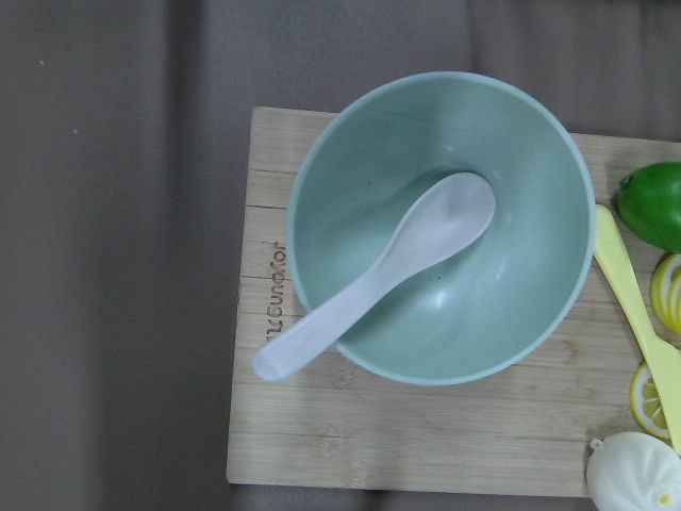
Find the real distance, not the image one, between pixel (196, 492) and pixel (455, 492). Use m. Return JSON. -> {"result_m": 0.168}
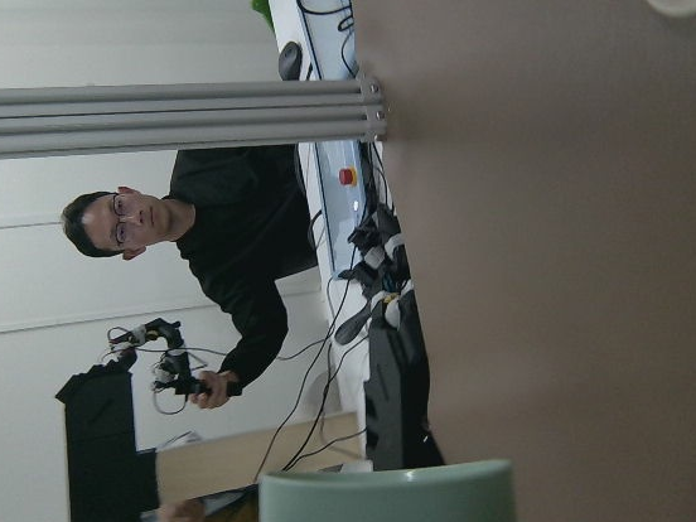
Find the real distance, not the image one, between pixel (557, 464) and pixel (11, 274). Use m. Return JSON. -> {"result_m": 2.487}
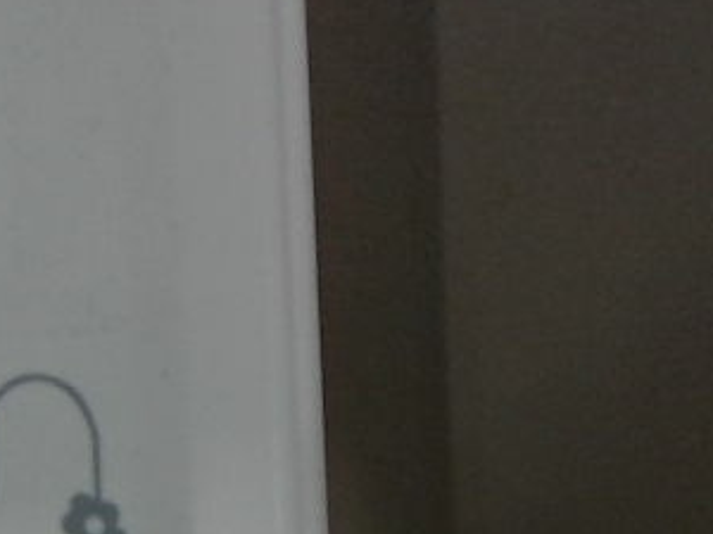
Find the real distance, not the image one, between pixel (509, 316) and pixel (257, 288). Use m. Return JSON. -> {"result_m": 0.038}
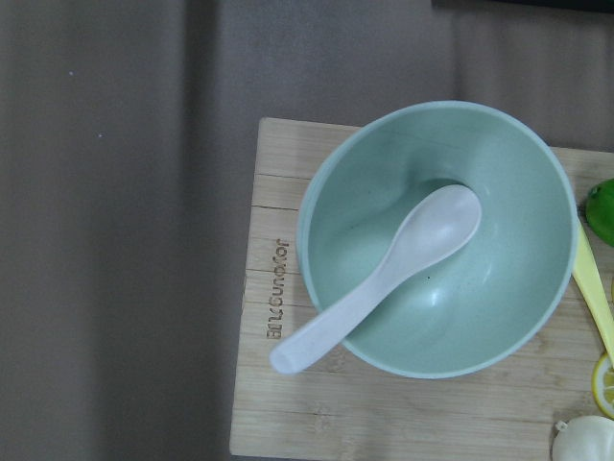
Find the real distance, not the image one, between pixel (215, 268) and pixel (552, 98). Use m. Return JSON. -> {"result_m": 0.283}
